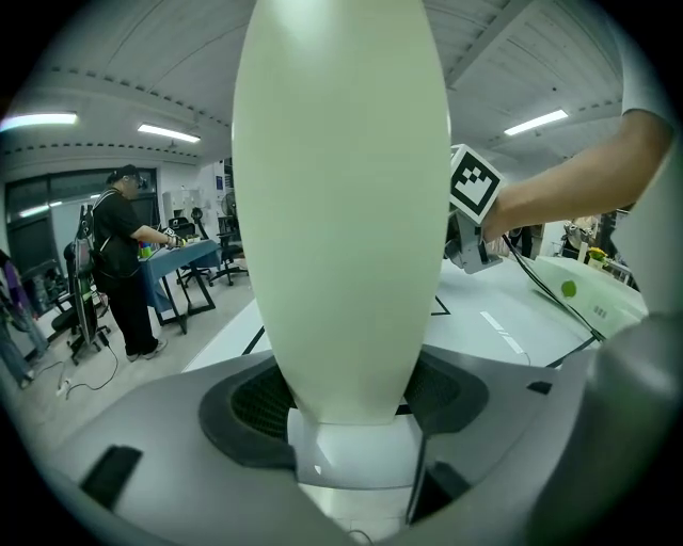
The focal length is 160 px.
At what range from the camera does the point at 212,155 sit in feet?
9.234

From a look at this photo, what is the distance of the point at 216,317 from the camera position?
138.6 centimetres

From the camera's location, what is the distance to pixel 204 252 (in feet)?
4.023

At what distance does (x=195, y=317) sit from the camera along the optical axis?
1.340 meters

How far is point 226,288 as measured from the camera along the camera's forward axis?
195.8cm

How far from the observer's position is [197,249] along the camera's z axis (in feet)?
3.784
